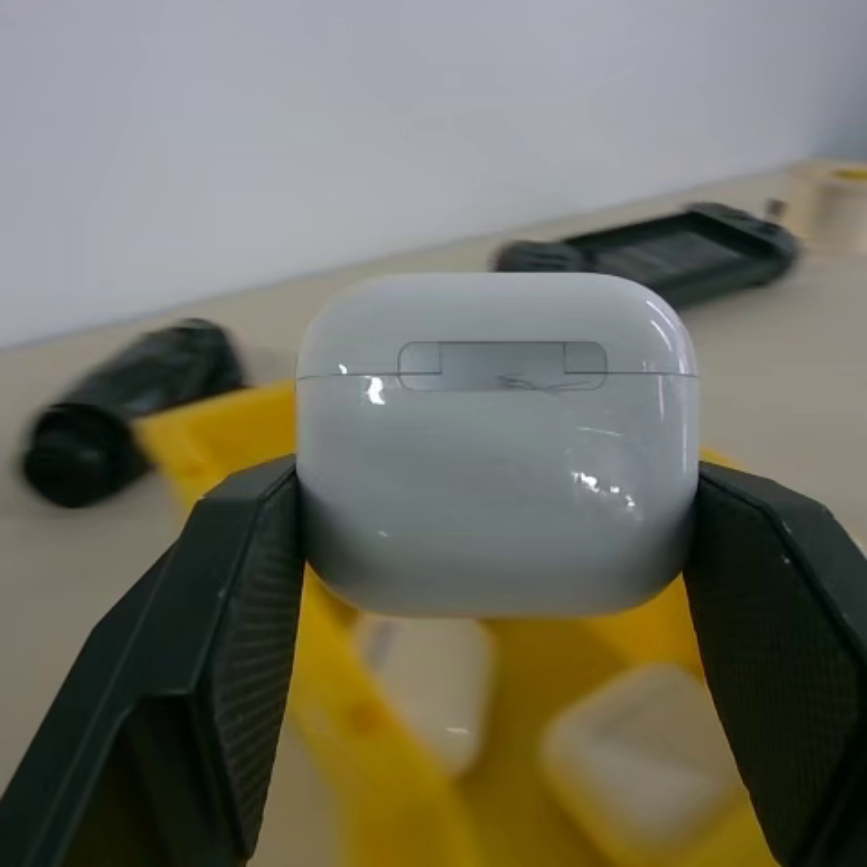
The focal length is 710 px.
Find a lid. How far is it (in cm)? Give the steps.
Position in the image: (591, 324)
Edge pixels: (309, 326), (679, 323)
Span in the image = √((679 - 309)² + (326 - 323)²) = 370 px
Real span ≈ 4.8 cm
Distance = focal length × real span / span in the image = 710 × 4.8 / 370 = 9.2 cm
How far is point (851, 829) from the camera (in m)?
0.062
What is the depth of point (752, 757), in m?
0.074
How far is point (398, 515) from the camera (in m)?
0.088
